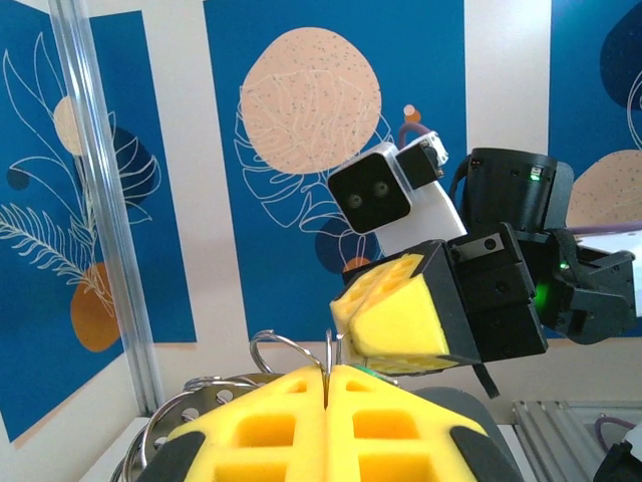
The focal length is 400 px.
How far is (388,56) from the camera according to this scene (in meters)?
0.626

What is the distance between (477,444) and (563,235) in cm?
25.8

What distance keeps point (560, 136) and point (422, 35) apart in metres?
0.267

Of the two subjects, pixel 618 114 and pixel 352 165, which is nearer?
pixel 352 165

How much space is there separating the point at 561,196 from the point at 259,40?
55.3 centimetres

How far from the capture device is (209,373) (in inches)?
31.83

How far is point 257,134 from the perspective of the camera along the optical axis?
0.685 meters

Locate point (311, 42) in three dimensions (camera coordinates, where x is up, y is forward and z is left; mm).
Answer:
(322, 639, 17)

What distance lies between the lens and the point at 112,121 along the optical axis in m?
0.719

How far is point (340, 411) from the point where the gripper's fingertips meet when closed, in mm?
24

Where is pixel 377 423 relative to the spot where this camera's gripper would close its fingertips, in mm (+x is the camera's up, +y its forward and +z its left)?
(1, -22, -9)

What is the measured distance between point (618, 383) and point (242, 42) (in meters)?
0.873

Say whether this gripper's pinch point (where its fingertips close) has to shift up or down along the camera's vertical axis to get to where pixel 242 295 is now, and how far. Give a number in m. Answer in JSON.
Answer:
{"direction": "down", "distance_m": 0.071}

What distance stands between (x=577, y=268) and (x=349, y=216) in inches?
6.52

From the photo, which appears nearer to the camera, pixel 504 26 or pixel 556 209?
pixel 556 209

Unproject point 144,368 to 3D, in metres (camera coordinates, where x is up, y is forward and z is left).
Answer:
(-0.263, 0.807, 0.364)

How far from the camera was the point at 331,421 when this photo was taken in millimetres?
67

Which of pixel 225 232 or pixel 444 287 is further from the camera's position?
pixel 225 232

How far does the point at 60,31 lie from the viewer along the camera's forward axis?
656mm

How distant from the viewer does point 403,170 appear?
8.69 inches

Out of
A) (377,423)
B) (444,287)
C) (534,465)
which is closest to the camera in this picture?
(377,423)

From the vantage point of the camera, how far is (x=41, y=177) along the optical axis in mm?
614

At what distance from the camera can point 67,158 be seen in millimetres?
668

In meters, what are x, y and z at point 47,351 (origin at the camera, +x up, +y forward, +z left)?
(-0.174, 0.608, 0.427)

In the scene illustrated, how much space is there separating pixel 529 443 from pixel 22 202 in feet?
2.834

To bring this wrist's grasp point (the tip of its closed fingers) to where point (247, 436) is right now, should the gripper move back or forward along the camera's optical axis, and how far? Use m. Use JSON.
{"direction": "back", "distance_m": 0.023}

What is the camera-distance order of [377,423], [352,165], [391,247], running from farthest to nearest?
[391,247] → [352,165] → [377,423]
